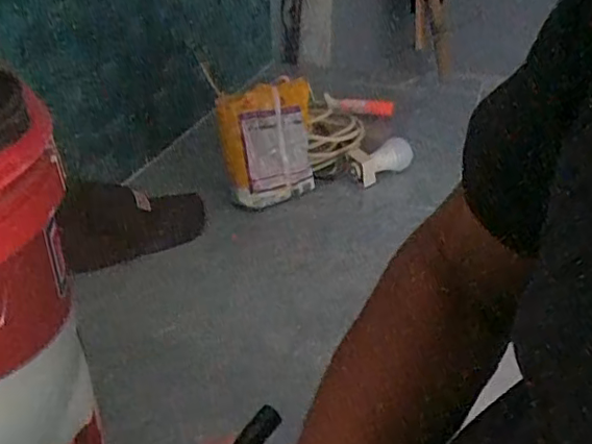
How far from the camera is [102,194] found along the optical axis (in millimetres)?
933

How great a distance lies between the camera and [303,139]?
1120mm

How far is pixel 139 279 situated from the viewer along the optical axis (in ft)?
2.75

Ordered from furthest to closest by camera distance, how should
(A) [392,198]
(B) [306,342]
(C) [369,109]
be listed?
(C) [369,109] → (A) [392,198] → (B) [306,342]

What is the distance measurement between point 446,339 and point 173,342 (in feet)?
1.46

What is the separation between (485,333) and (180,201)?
0.72 metres

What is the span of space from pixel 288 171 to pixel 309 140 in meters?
0.09

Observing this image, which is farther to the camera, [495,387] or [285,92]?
[285,92]

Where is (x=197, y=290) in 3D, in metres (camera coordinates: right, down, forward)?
(-0.135, 0.094, 0.829)

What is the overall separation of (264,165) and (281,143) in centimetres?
5.4

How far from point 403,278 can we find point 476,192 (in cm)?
7.8

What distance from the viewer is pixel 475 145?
357mm

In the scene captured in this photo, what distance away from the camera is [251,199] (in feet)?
3.47

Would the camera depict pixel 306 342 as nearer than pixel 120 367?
No

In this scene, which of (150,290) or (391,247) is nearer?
(150,290)

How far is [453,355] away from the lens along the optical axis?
406 mm

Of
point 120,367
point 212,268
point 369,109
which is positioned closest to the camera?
point 120,367

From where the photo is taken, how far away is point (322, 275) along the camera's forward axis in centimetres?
94.0

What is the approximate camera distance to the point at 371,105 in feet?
4.95

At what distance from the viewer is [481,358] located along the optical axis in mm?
403

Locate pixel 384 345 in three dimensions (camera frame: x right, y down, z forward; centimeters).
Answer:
(6.0, 8.4, 40.8)

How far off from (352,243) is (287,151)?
0.663ft

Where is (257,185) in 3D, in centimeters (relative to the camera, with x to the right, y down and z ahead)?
(-6.6, -6.4, 105.3)
